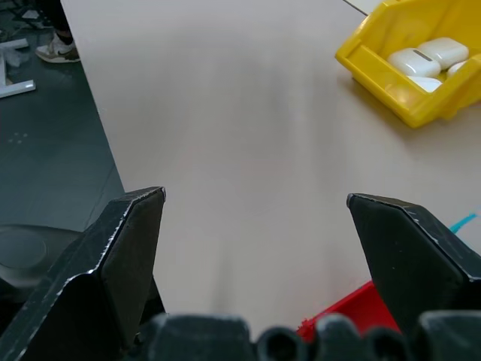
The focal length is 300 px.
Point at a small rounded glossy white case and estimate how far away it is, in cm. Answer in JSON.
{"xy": [408, 60], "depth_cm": 30.6}
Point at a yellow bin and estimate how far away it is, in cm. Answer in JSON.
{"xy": [401, 24], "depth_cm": 29.9}
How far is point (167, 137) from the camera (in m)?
0.262
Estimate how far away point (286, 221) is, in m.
0.216
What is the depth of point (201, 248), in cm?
20.1
